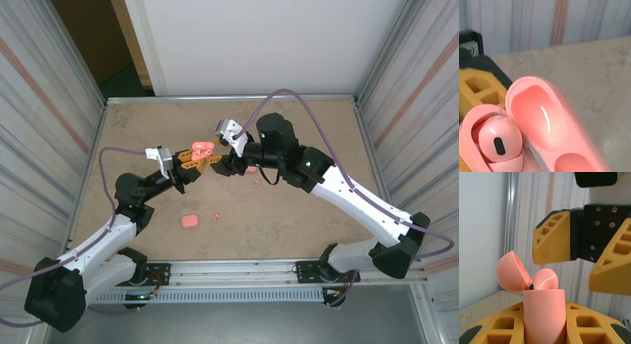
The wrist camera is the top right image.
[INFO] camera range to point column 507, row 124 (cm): 11
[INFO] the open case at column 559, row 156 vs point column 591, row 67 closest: open case at column 559, row 156
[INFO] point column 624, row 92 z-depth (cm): 66
